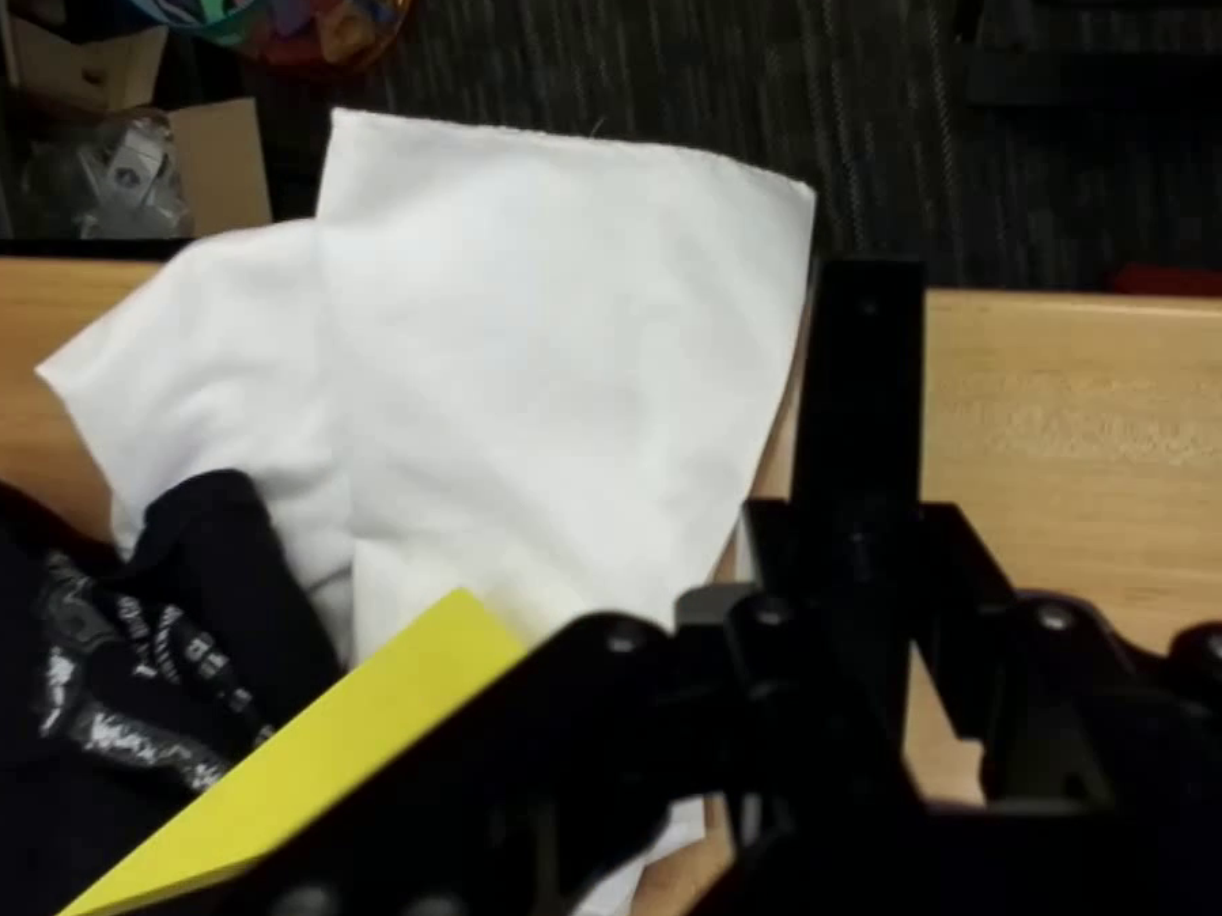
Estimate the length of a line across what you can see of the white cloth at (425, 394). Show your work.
True size ~ 26.0 cm
Opposite edges: (54, 353), (768, 433)
Apparent size = sqrt((768 - 54)**2 + (433 - 353)**2) = 718 px
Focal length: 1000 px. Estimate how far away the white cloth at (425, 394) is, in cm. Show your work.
Distance = focal length * true size / apparent size = 1000 * 26.0 / 718 = 36.2 cm
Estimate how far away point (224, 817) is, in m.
0.301
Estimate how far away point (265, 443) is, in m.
0.383
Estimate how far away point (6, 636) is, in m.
0.343
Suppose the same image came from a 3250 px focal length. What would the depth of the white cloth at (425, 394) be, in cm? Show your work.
Distance = focal length * true size / apparent size = 3250 * 26.0 / 718 = 117.7 cm
